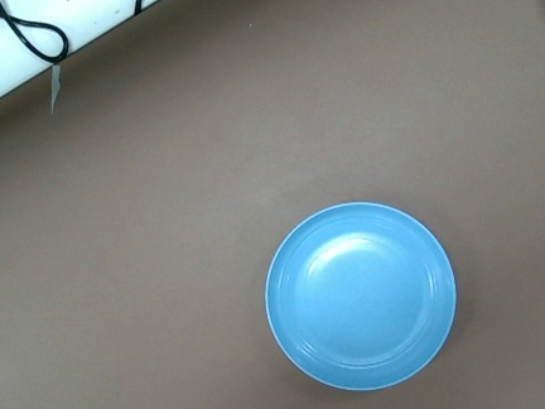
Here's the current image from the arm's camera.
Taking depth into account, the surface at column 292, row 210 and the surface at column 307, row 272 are 7.0 centimetres apart.
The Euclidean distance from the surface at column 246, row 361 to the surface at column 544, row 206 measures 36.4 centimetres.
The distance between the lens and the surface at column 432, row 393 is 50.9 centimetres.
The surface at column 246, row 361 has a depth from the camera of 53.8 centimetres.
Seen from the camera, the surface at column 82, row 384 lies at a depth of 56.0 centimetres.
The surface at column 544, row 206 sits 50.8 centimetres from the camera.
